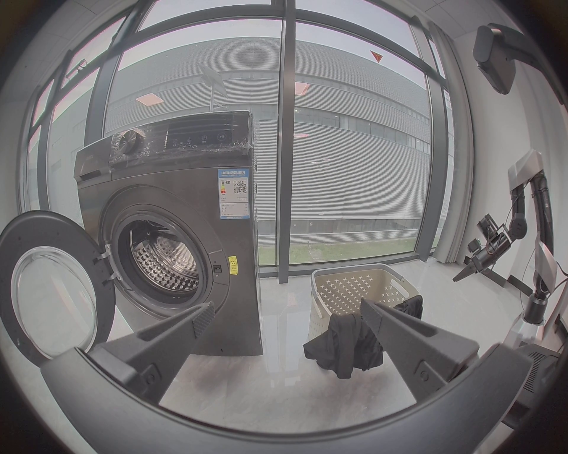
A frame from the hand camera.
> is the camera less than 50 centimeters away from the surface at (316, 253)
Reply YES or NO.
NO.
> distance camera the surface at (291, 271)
111.7 centimeters.
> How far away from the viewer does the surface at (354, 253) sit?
125.6 centimeters.
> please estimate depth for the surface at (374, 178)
106.8 centimeters.
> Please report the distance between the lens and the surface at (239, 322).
44.4 centimeters.
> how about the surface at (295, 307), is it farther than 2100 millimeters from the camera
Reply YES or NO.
NO.
